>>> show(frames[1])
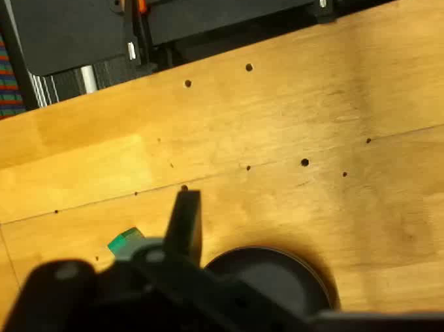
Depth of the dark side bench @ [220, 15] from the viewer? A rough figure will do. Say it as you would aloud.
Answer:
twenty-four inches
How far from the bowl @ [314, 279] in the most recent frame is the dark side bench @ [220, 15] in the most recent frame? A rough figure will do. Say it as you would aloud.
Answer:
fourteen inches
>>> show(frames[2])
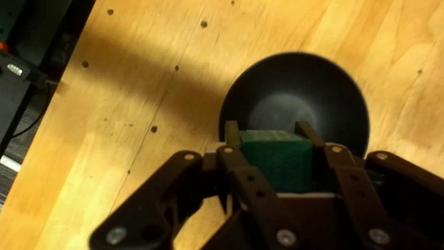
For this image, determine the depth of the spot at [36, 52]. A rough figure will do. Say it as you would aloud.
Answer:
fifteen inches
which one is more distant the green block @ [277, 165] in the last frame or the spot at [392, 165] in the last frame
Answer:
the green block @ [277, 165] in the last frame
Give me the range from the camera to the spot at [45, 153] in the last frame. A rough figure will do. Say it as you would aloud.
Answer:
fifteen inches
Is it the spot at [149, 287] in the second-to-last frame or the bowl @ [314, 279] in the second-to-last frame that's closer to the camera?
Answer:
the spot at [149, 287] in the second-to-last frame
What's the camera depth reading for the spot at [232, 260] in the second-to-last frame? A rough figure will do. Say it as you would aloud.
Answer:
twenty-four inches
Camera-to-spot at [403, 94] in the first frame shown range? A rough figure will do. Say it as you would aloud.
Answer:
twenty-one inches
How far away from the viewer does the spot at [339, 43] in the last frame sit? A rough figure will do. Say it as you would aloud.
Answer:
fourteen inches
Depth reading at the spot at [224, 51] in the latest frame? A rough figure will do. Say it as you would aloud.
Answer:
fifteen inches
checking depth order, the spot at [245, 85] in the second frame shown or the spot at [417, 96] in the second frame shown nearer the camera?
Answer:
the spot at [245, 85] in the second frame shown
